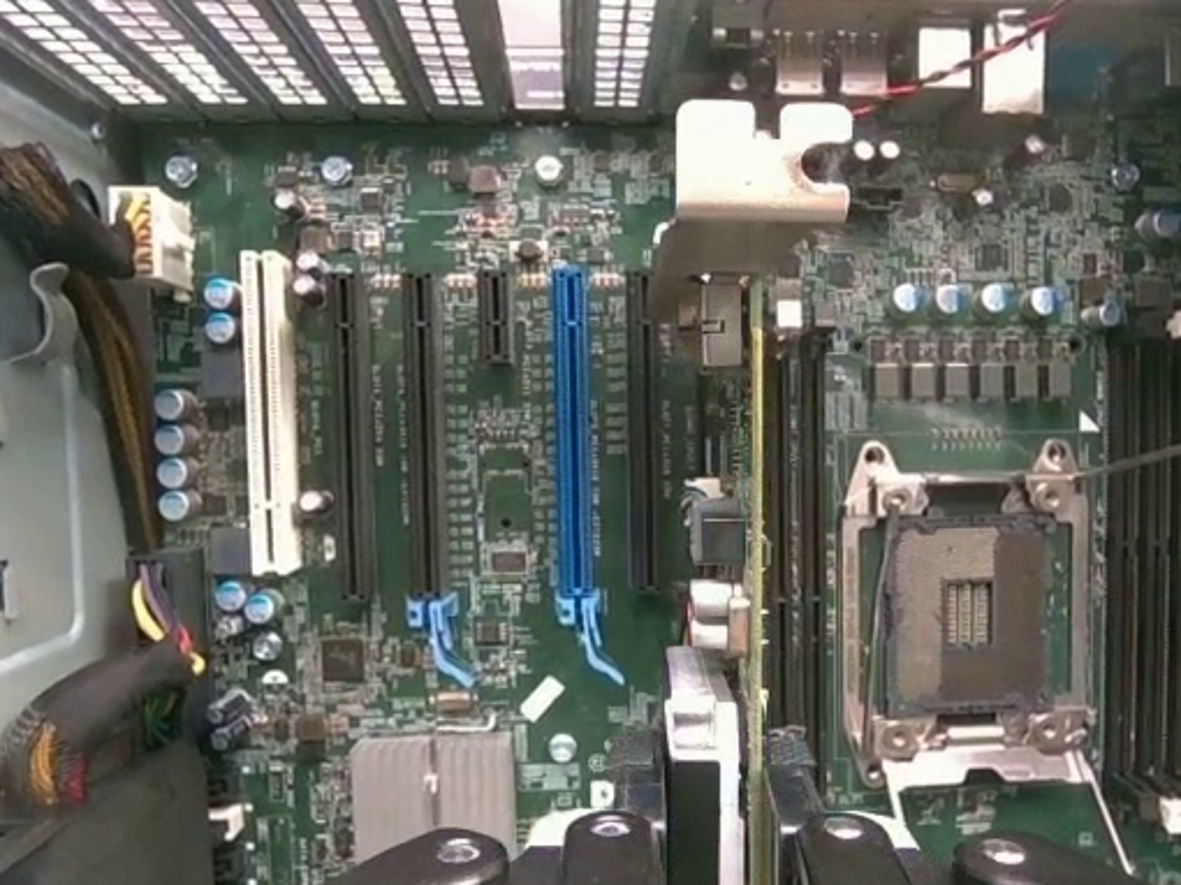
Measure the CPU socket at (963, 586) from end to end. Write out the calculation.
Physical size ≈ 8.7 cm
Edges: (963, 476), (963, 779)
Size in the image = 779 - 476 = 303 px
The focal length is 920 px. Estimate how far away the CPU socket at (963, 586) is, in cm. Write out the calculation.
Depth = focal length * physical size / size in the image = 920 * 8.7 / 303 = 26.4 cm
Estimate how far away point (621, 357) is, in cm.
25.8
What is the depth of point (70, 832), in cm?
17.8
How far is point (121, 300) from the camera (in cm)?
23.6
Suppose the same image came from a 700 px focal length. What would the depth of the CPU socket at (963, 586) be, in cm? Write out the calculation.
Depth = focal length * physical size / size in the image = 700 * 8.7 / 303 = 20.1 cm
